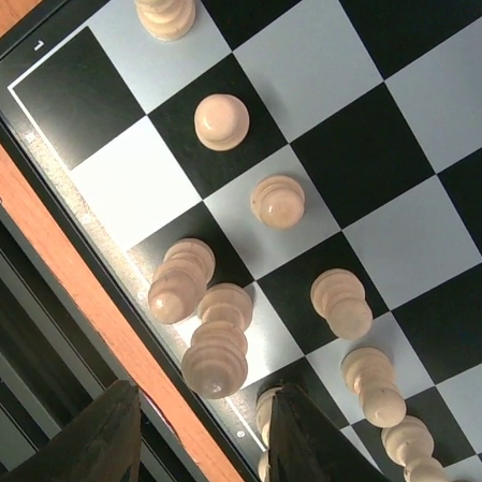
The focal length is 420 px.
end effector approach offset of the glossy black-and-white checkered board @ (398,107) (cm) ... 5.8
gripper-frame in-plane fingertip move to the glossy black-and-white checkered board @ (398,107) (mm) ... right by 54, up by 58
